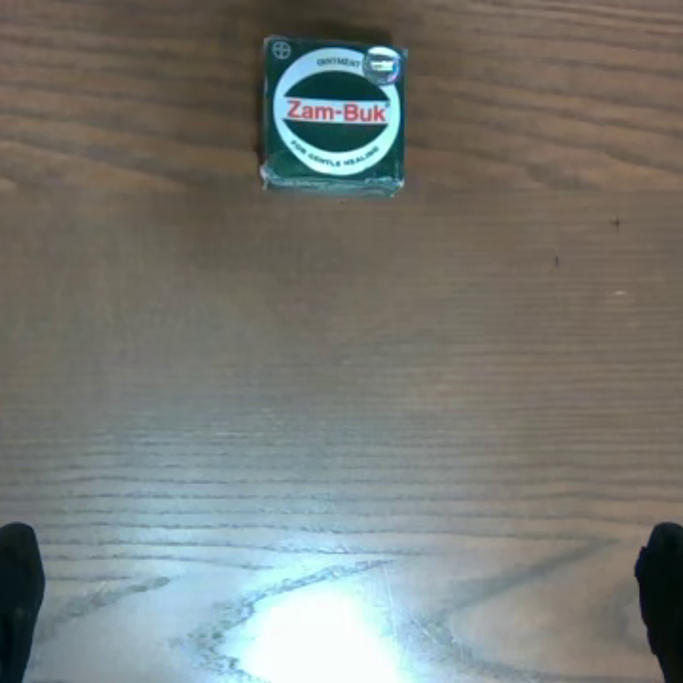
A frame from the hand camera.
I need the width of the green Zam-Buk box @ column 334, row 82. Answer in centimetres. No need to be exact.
About 6 centimetres.
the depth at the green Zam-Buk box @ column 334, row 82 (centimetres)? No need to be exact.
About 27 centimetres.
